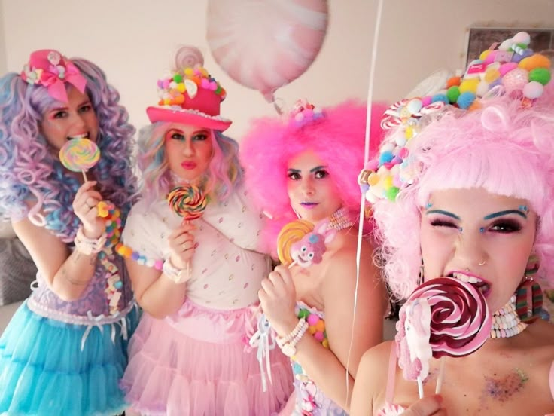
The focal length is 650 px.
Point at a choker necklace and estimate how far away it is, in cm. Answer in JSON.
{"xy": [506, 321], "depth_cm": 97.9}
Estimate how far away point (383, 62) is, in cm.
155.0
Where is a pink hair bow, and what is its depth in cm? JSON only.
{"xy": [53, 73], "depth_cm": 142.2}
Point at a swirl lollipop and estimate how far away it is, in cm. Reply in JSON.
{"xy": [440, 325], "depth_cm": 89.3}
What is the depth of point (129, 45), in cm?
189.3
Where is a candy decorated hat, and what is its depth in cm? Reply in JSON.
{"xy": [190, 94], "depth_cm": 145.1}
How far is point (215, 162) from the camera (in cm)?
149.8
